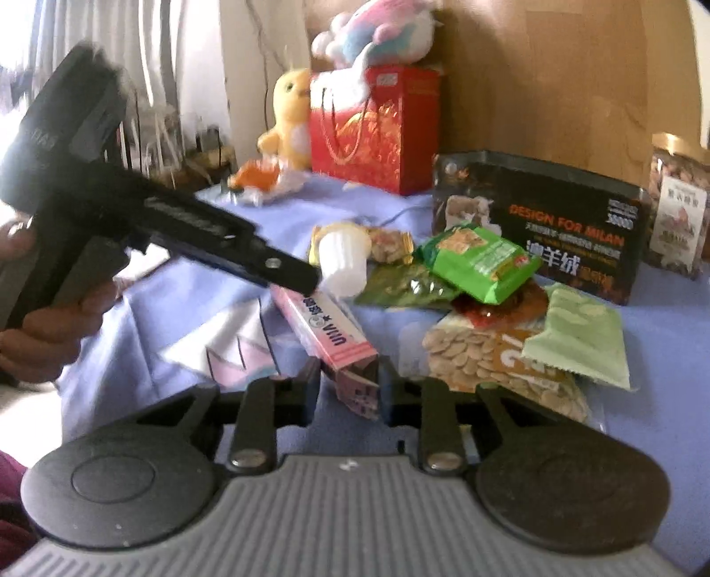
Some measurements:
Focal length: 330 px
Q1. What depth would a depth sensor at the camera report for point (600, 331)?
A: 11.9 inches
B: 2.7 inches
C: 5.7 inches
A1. C: 5.7 inches

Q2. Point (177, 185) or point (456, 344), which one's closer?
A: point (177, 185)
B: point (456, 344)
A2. B: point (456, 344)

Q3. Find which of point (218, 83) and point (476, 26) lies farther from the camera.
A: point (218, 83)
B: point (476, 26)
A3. A: point (218, 83)

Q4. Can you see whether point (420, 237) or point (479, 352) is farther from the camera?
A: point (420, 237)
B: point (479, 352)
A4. A: point (420, 237)

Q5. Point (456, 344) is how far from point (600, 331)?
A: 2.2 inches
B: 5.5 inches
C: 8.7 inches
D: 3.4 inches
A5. D: 3.4 inches

